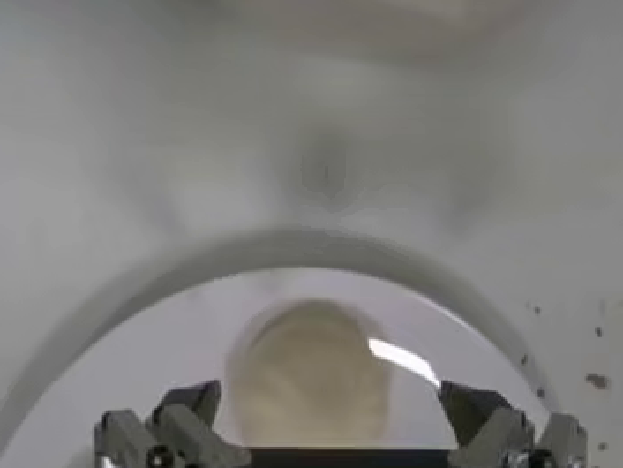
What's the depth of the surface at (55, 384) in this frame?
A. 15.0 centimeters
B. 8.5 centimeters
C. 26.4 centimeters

C

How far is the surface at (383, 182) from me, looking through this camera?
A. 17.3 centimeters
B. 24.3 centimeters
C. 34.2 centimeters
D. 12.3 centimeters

C

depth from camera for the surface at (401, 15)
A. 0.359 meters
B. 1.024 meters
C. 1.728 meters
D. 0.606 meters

A

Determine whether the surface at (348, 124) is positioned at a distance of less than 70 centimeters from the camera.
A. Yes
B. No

A

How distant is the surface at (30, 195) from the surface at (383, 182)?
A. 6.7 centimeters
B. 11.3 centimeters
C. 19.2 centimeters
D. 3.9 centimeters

C

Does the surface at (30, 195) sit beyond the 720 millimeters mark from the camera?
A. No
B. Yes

A

